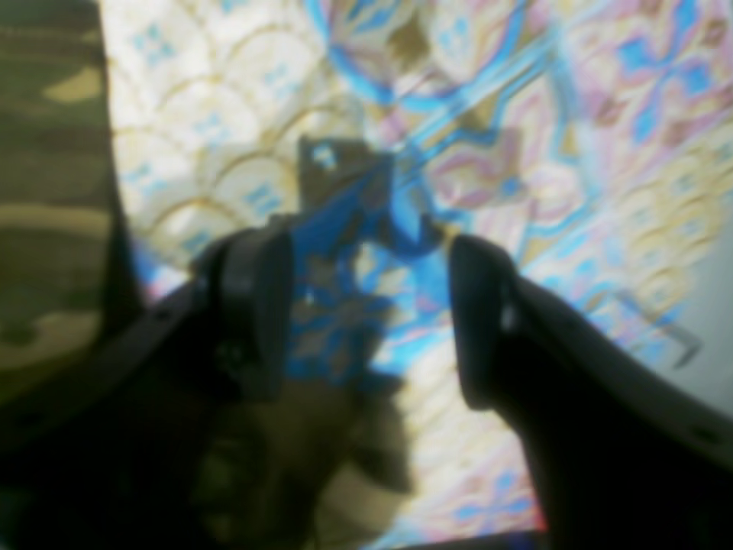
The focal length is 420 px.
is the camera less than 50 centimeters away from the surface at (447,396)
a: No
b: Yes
b: Yes
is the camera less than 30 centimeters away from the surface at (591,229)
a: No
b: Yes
b: Yes
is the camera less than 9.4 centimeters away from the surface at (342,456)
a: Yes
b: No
b: No
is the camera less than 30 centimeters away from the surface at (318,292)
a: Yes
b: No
a: Yes
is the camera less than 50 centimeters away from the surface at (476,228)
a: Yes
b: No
a: Yes
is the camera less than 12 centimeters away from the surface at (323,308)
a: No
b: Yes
a: No
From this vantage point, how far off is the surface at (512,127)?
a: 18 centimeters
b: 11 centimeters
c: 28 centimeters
a: 18 centimeters
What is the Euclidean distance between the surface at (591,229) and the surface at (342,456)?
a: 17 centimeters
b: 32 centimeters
a: 17 centimeters
